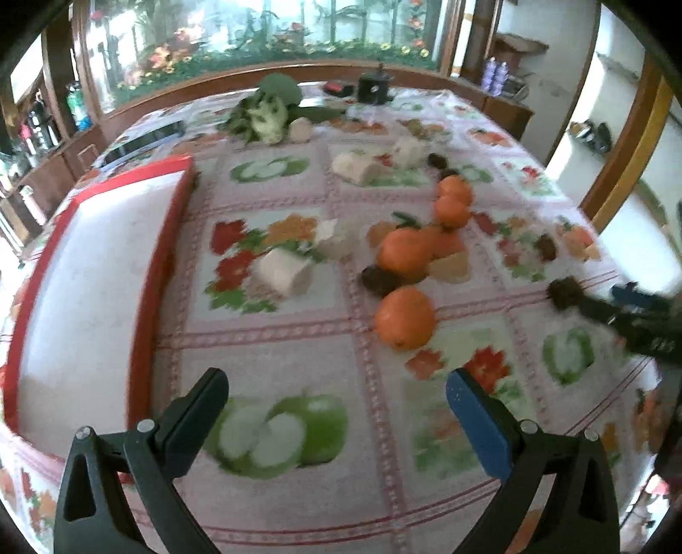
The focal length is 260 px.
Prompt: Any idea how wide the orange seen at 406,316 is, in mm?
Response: The orange seen at 406,316: about 35 mm.

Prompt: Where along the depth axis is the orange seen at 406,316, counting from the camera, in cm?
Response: Around 13.6 cm.

